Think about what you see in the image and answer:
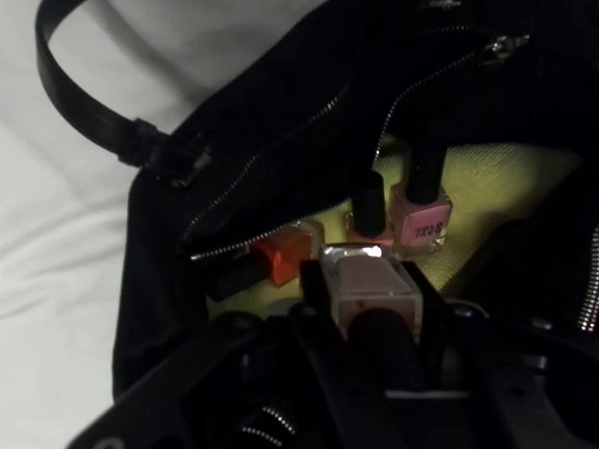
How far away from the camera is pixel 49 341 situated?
0.344m

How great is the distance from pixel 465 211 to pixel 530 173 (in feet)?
0.127

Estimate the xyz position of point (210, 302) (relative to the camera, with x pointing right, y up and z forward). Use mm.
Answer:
(-51, -45, 261)

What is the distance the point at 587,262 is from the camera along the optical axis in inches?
7.97

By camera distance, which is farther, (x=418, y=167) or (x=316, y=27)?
(x=418, y=167)

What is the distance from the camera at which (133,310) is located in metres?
0.174

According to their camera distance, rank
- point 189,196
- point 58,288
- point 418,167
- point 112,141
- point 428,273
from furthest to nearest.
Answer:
1. point 58,288
2. point 428,273
3. point 418,167
4. point 189,196
5. point 112,141

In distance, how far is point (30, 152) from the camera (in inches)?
10.85

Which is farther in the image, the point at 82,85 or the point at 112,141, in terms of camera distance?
the point at 82,85

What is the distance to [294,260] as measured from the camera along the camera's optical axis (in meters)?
0.267

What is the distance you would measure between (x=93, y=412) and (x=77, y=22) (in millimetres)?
311

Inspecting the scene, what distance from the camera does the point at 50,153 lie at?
0.276m

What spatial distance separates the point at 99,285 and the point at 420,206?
227 millimetres

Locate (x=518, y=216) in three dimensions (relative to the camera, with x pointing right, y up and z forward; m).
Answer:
(0.125, 0.005, 0.269)

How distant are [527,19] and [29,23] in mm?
247

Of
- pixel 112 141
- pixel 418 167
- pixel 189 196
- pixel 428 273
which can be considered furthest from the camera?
pixel 428 273

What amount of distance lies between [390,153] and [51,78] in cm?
17.6

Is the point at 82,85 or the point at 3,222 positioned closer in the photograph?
the point at 82,85

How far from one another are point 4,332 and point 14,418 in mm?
100

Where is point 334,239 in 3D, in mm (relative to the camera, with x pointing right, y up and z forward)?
(21, -9, 283)

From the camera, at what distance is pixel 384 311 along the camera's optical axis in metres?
0.139

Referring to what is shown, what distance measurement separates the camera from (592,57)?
0.660 ft

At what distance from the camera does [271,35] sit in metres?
0.257
